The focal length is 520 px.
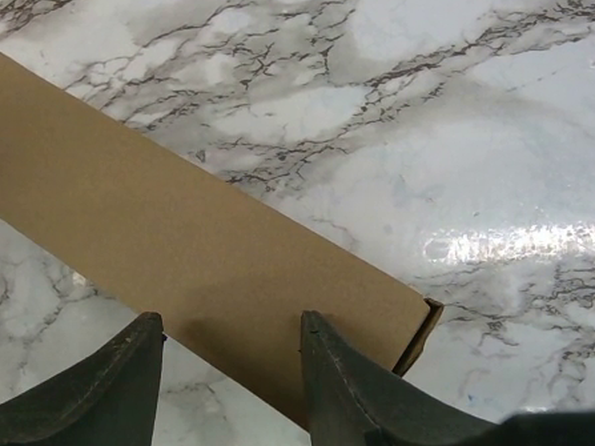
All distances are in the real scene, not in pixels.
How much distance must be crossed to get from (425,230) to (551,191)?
55 millimetres

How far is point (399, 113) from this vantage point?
0.829 ft

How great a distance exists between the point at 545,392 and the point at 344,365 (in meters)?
0.160

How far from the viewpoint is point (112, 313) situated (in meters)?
0.260

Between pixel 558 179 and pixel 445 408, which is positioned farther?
pixel 558 179

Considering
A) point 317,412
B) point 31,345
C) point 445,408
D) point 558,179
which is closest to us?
point 445,408

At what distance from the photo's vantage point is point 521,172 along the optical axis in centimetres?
23.9

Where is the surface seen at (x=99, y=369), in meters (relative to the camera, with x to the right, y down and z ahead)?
(-0.039, 0.028, 0.097)

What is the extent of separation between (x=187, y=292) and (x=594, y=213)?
17.7cm

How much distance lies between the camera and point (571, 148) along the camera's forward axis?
23.8 cm

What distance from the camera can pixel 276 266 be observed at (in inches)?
6.15

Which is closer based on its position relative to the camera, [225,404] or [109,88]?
[225,404]

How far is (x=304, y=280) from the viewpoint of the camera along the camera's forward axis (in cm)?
15.4

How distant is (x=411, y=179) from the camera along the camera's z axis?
24.7cm

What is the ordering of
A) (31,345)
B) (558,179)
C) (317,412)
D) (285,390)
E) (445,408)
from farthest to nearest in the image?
(31,345), (558,179), (285,390), (317,412), (445,408)

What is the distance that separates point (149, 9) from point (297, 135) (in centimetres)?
11.1

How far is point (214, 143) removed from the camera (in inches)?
10.46

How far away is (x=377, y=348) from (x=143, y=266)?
0.247 feet

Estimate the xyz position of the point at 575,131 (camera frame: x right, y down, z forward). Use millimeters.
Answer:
(120, -39, 239)

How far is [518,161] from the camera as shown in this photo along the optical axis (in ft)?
0.789

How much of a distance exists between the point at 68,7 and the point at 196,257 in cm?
21.5

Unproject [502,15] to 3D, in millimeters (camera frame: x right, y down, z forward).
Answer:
(93, -94, 253)

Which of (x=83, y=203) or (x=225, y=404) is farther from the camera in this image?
(x=225, y=404)
